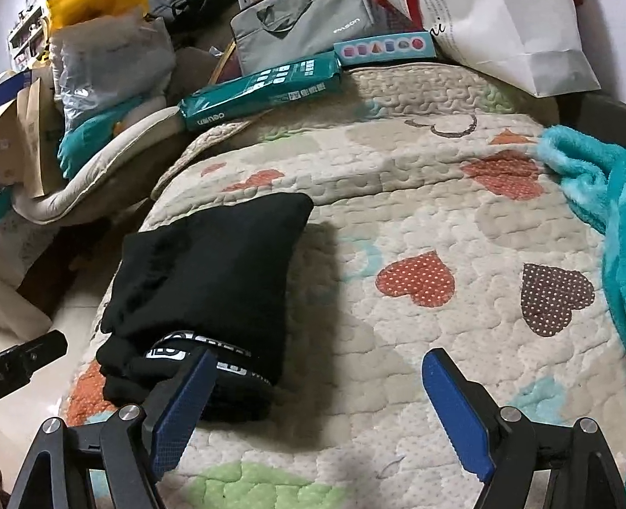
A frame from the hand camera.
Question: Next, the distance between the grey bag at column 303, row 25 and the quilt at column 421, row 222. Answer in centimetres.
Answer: 64.1

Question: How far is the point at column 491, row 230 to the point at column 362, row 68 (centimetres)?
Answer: 43.9

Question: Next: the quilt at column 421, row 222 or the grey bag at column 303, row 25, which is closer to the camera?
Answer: quilt

